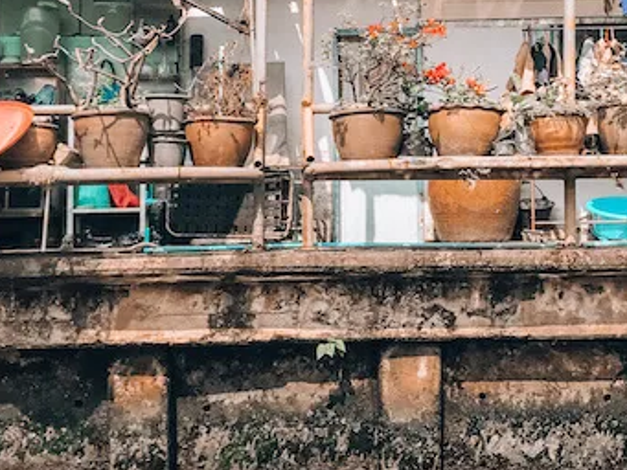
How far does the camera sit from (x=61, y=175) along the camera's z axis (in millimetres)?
6835

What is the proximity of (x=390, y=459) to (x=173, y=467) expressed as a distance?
1288mm

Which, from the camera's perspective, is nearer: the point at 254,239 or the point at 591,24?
the point at 254,239

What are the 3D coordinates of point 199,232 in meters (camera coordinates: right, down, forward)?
(-0.94, -0.03, 9.68)

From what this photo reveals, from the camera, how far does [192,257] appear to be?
6.77 meters

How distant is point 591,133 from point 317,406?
2523 mm

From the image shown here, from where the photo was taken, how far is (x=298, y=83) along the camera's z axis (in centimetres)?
1124

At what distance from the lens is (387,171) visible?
23.2 feet

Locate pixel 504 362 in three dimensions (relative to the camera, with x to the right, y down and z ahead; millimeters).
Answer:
(1142, 759, 7095)

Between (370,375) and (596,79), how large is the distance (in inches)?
97.9

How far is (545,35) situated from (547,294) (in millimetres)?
4968

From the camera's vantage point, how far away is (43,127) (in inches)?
280

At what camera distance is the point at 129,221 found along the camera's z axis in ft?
34.1

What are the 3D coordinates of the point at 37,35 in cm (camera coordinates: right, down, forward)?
(-257, -186, 1086)

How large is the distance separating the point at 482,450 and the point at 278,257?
66.3 inches

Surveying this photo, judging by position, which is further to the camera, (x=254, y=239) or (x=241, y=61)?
(x=241, y=61)

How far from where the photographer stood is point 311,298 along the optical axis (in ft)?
22.8

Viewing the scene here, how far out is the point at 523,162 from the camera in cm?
698

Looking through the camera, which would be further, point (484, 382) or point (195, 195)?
point (195, 195)

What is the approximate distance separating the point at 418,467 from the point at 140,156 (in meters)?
2.53

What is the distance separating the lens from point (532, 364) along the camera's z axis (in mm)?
7092
